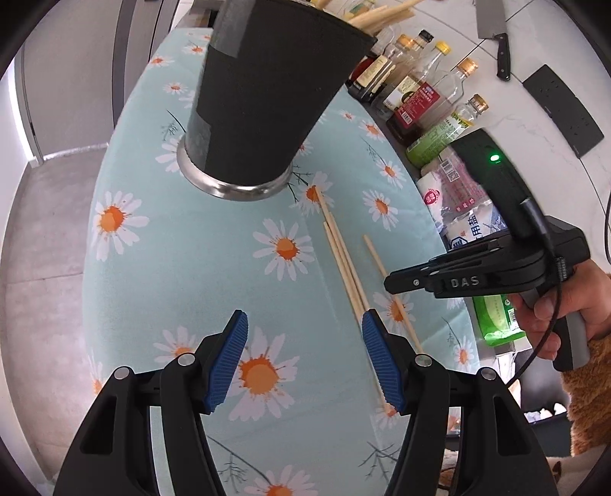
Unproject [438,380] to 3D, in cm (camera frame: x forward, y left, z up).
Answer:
(6.2, -4.4, -4.2)

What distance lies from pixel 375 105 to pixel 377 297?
1.480 ft

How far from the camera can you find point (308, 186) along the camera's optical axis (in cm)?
24.3

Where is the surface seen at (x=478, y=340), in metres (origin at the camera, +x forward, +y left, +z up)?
(0.306, -0.292, -0.145)

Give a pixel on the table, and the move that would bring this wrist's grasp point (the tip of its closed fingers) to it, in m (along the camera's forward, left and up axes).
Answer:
(152, 248), offset (0.016, 0.113, 0.040)

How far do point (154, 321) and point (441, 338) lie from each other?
0.31 m

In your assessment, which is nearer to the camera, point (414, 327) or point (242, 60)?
point (242, 60)

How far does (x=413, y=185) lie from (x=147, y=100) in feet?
1.38

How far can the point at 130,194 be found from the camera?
0.489ft

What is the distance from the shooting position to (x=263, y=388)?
5.70 inches

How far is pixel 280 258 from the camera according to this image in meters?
0.19

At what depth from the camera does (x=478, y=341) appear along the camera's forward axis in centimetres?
30.3

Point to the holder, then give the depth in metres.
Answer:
(267, 95), 0.117 metres

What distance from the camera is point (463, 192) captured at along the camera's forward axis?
0.990 ft

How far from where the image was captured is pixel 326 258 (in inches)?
8.52

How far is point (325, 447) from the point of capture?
0.463 feet

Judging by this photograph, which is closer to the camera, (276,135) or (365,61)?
(276,135)

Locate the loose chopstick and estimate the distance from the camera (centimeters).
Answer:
(382, 267), 24.7 centimeters

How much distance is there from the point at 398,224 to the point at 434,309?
0.12m

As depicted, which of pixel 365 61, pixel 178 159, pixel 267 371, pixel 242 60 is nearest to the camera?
pixel 242 60

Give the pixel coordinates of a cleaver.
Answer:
(492, 23)
